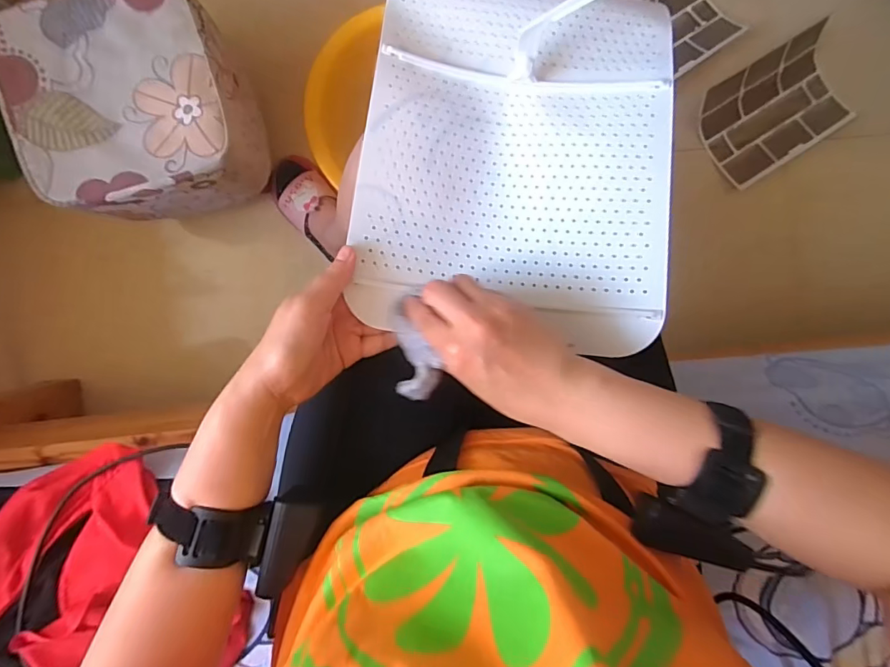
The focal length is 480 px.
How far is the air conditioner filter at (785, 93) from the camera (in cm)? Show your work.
Edges: (827, 19), (733, 187)
True span ~ 38.1 cm
Span in pixels = sqrt((827 - 733)**2 + (187 - 19)**2) = 193 px
Depth = focal length * true span / span in pixels = 480 * 38.1 / 193 = 94.8 cm
